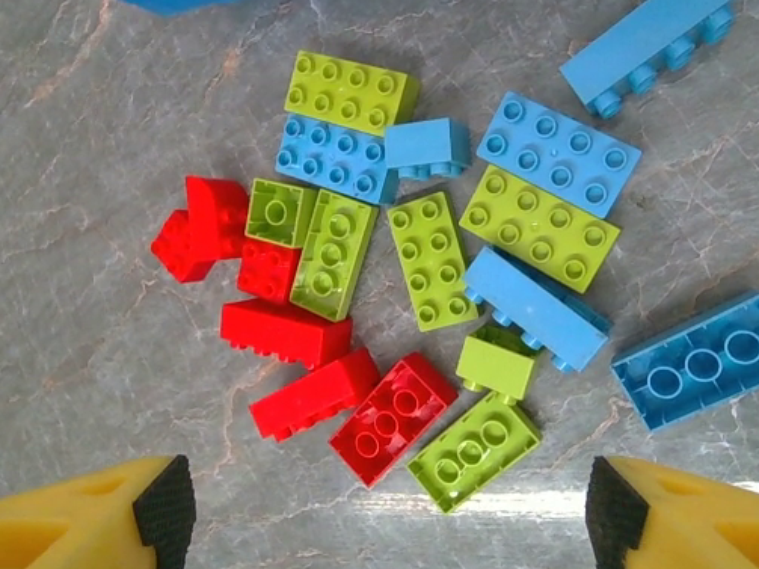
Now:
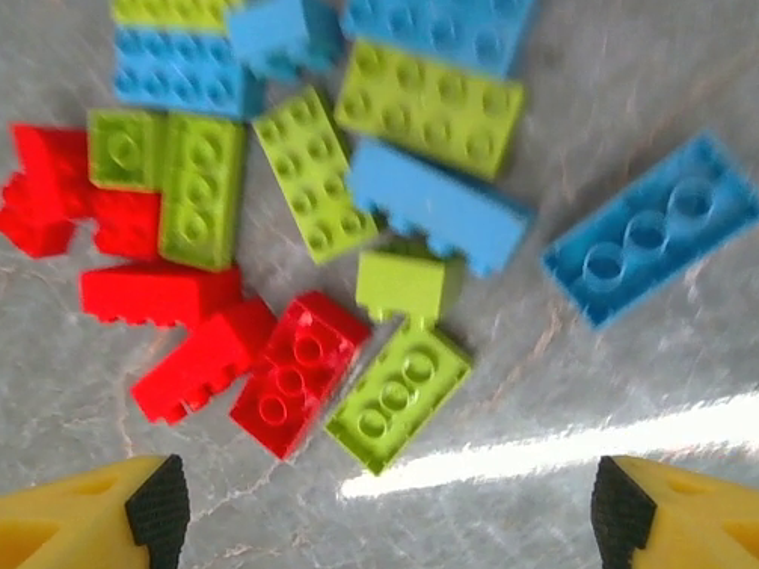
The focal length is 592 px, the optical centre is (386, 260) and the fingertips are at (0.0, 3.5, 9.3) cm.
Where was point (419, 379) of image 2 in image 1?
[493, 441]
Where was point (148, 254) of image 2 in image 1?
[281, 298]
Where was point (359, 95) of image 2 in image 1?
[483, 210]
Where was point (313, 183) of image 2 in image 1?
[429, 267]
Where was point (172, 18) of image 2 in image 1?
[336, 117]
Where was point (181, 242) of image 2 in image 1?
[309, 293]
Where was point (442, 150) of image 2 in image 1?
[545, 265]
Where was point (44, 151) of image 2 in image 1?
[212, 202]
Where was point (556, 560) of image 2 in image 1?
out of view
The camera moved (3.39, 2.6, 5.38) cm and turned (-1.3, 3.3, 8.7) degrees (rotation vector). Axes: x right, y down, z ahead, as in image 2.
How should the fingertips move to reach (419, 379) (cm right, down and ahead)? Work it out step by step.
Same point in image 1: (493, 441)
Lens distortion: small
Corrected for the turn = (493, 441) rotated by (1.3, -3.3, -8.7) degrees = (482, 409)
Disparity in x = 482 - 419 = 63 px
Pixels from centre = 482 - 386 = 96 px
Depth = (focal length * move right - pixels from centre * move ahead) / disparity = (592 * 3.39 - 96 * 5.38) / 63 = (2006.88 - 516.48) / 63 = 1490.4 / 63 = 23.7 cm
Right of the camera = (x - centre x) * depth / focal length = (419 - 386) * 23.7 / 592 = 1.3 cm
Down from the camera = (y - centre y) * depth / focal length = (379 - 260) * 23.7 / 592 = 4.8 cm
From the fingertips = (right, down, depth) - fingertips = (1.3, 4.8, 23.7) - (0.0, 3.5, 9.3) = (1.3, 1.3, 14.4) cm
Between the fingers? no
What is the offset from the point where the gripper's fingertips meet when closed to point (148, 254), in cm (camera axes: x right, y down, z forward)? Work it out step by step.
Same point in image 1: (281, 298)
Lens distortion: small
Corrected for the turn = (281, 298) rotated by (1.3, -3.3, -8.7) degrees = (252, 303)
Disparity in x = 252 - 148 = 104 px
Pixels from centre = 252 - 386 = -134 px
Depth = (focal length * move right - pixels from centre * move ahead) / disparity = (592 * 3.39 - (-134) * 5.38) / 104 = (2006.88 - (-720.92)) / 104 = 2727.8 / 104 = 26.2 cm
Right of the camera = (x - centre x) * depth / focal length = (148 - 386) * 26.2 / 592 = -10.5 cm
Down from the camera = (y - centre y) * depth / focal length = (254 - 260) * 26.2 / 592 = -0.3 cm
From the fingertips = (right, down, depth) - fingertips = (-10.5, -0.3, 26.2) - (0.0, 3.5, 9.3) = (-10.5, -3.8, 16.9) cm
Between the fingers? no
